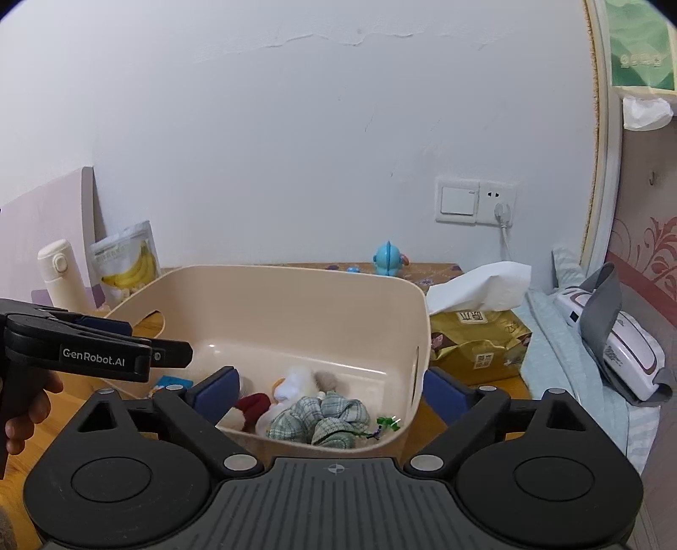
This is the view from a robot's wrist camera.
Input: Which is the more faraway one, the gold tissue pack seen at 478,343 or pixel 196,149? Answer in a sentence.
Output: Between the gold tissue pack seen at 478,343 and pixel 196,149, the greater distance from the camera belongs to pixel 196,149.
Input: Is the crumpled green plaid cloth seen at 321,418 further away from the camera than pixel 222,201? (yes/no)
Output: no
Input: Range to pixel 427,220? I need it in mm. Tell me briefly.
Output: The camera is separated from pixel 427,220 by 597 mm.
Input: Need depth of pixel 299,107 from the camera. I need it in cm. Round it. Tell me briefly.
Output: Pixel 299,107 sits 50 cm from the camera.
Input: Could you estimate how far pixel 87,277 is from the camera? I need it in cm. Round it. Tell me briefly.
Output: Pixel 87,277 sits 59 cm from the camera.
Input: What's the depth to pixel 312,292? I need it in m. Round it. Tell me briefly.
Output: The camera is separated from pixel 312,292 by 0.34 m.
